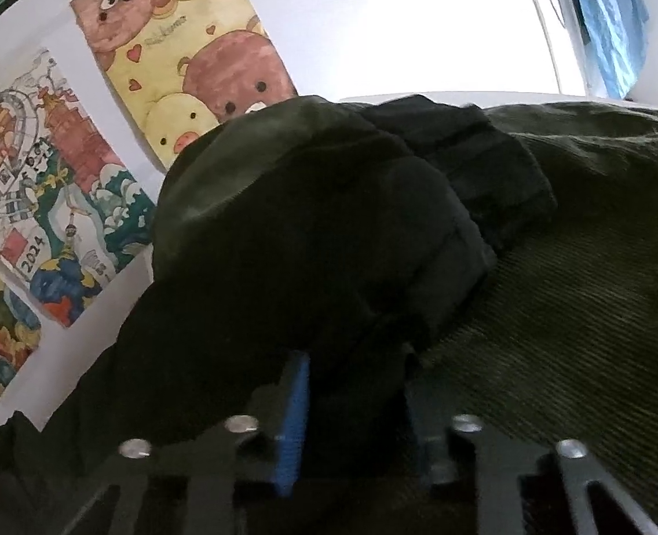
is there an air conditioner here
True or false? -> False.
At which pixel can you see the bear-and-chick poster, and how far away, in millimeters? -> (172, 33), 419 mm
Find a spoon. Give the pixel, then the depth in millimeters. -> I don't see any spoon in this image.
